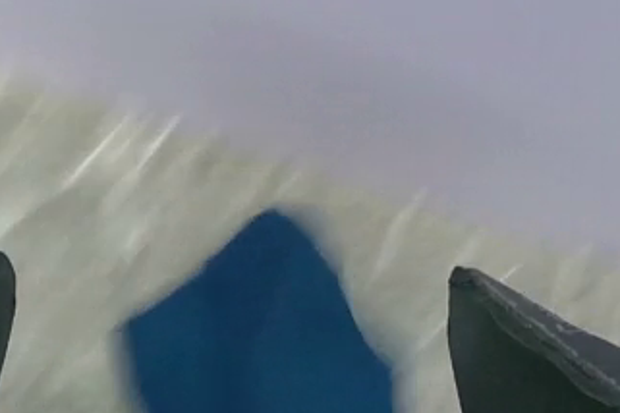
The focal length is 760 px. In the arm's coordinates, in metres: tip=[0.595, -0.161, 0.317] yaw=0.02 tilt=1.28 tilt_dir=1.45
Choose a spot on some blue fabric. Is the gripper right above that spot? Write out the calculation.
Blue fabric: pixel (263, 386)
Spot straight below the gripper: (9, 403)
Gap right in the image: about 0.146 m
Gap up in the image: about 0.017 m
Image right, in the arm's axes = (cos(yaw), sin(yaw)) = (cos(0.02), sin(0.02)) = (1.000, 0.020)
Image up, in the arm's axes = (-sin(yaw), cos(yaw)) = (-0.020, 1.000)
Move = gap right * image right + gap up * image up = 0.146 * (1.000, 0.020) + 0.017 * (-0.020, 1.000) = (0.146, 0.020) m
New position = tip + move = (0.595, -0.161) + (0.146, 0.020) = (0.741, -0.141) m
Distance to move = sqrt(0.146^2 + 0.020^2) = 0.147 m
Lined up (within 0.02 m)? 0.147 >= 0.02, so no
